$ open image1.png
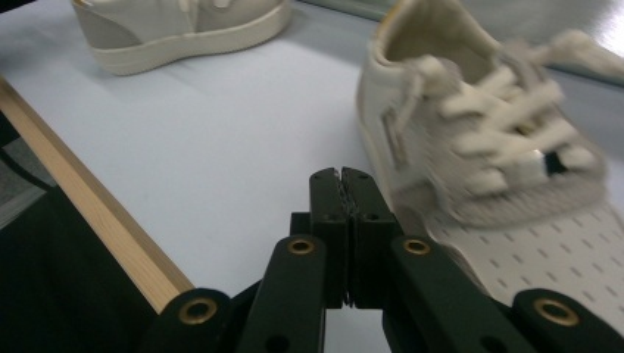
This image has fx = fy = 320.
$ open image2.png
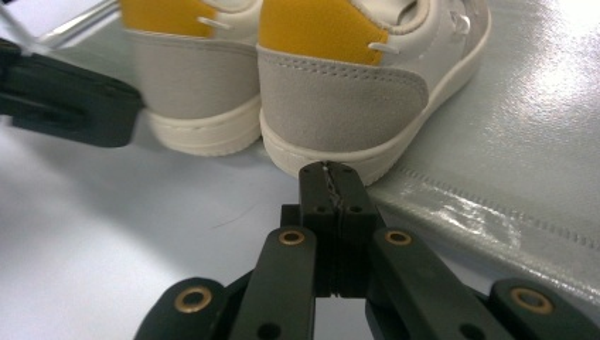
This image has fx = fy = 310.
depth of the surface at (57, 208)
157 millimeters
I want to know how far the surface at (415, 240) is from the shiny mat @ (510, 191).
81 millimeters
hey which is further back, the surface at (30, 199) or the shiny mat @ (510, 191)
the surface at (30, 199)
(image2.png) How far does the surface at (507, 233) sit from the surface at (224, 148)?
122 millimeters
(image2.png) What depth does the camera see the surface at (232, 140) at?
145 millimeters
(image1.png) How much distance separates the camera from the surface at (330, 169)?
109 millimeters
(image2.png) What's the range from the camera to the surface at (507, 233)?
114 millimeters
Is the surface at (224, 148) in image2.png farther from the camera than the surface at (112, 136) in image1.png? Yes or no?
no
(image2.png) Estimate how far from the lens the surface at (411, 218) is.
121 millimeters
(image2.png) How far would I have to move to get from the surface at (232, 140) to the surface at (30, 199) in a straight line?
118 millimeters
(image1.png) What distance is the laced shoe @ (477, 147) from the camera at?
112 millimeters
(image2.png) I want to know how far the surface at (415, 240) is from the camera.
68 millimeters
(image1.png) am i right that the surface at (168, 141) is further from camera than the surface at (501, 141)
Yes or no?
yes
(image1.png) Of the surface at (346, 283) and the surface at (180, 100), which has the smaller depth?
the surface at (346, 283)
